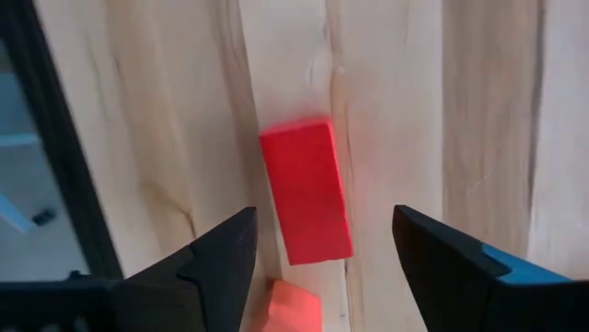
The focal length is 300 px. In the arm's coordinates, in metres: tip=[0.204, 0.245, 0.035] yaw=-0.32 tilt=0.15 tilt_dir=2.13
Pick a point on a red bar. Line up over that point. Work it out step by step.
Red bar: pixel (306, 188)
Spot straight below the gripper: (328, 199)
Gap right in the image: about -0.010 m
Gap up in the image: about 0.005 m
Image right, in the arm's axes = (cos(yaw), sin(yaw)) = (cos(-0.32), sin(-0.32)) = (0.949, -0.315)
Image up, in the arm's axes = (-sin(yaw), cos(yaw)) = (0.315, 0.949)
Move = gap right * image right + gap up * image up = -0.010 * (0.949, -0.315) + 0.005 * (0.315, 0.949) = (-0.008, 0.008) m
Target = tip + move = (0.204, 0.245) + (-0.008, 0.008) = (0.196, 0.253) m
Length of the move = sqrt((-0.008)^2 + 0.008^2) = 0.011 m
Lined up before moving (within 0.02 m)? 0.011 < 0.02, so yes
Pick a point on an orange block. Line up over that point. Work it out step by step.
Orange block: pixel (294, 309)
Spot straight below the gripper: (328, 199)
Gap right in the image: about -0.017 m
Gap up in the image: about -0.069 m
Image right, in the arm's axes = (cos(yaw), sin(yaw)) = (cos(-0.32), sin(-0.32)) = (0.949, -0.315)
Image up, in the arm's axes = (-sin(yaw), cos(yaw)) = (0.315, 0.949)
Move = gap right * image right + gap up * image up = -0.017 * (0.949, -0.315) + (-0.069) * (0.315, 0.949) = (-0.038, -0.060) m
Target = tip + move = (0.204, 0.245) + (-0.038, -0.060) = (0.166, 0.185) m
Length of the move = sqrt((-0.038)^2 + (-0.060)^2) = 0.071 m
Lined up before moving (within 0.02 m)? 0.071 >= 0.02, so no
